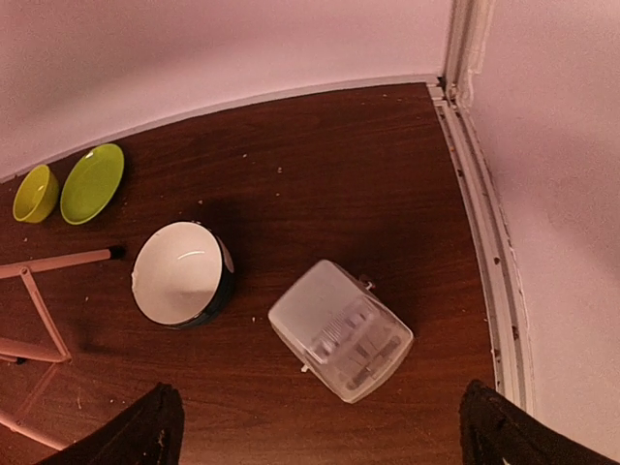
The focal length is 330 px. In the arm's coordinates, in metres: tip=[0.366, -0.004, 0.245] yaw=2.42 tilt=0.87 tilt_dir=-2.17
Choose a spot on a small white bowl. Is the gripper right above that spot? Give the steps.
Small white bowl: at (181, 276)
Going straight down, the gripper lands at: (351, 387)
Offset right in the picture ≈ -0.192 m
Offset up in the picture ≈ 0.118 m
Picture right, in the arm's axes = (cos(yaw), sin(yaw)) = (cos(2.42), sin(2.42)) = (-0.751, 0.661)
Picture up, in the arm's axes = (-sin(yaw), cos(yaw)) = (-0.661, -0.751)
Move = offset right · picture right + offset up · picture up = -0.192 · (-0.751, 0.661) + 0.118 · (-0.661, -0.751) = (0.066, -0.216) m
New position = tip + move = (0.366, -0.004) + (0.066, -0.216) = (0.432, -0.220) m
Length of the move = √(0.066² + (-0.216)²) = 0.226 m
Lined up (within 0.02 m)? 0.226 ≥ 0.02, so no
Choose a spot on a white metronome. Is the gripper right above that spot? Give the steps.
White metronome: at (334, 325)
Going straight down, the gripper lands at: (351, 387)
Offset right in the picture ≈ 0.001 m
Offset up in the picture ≈ 0.032 m
Picture right, in the arm's axes = (cos(yaw), sin(yaw)) = (cos(2.42), sin(2.42)) = (-0.751, 0.661)
Picture up, in the arm's axes = (-sin(yaw), cos(yaw)) = (-0.661, -0.751)
Move = offset right · picture right + offset up · picture up = 0.001 · (-0.751, 0.661) + 0.032 · (-0.661, -0.751) = (-0.022, -0.023) m
New position = tip + move = (0.366, -0.004) + (-0.022, -0.023) = (0.344, -0.027) m
Length of the move = √((-0.022)² + (-0.023)²) = 0.032 m
Lined up (within 0.02 m)? 0.032 ≥ 0.02, so no
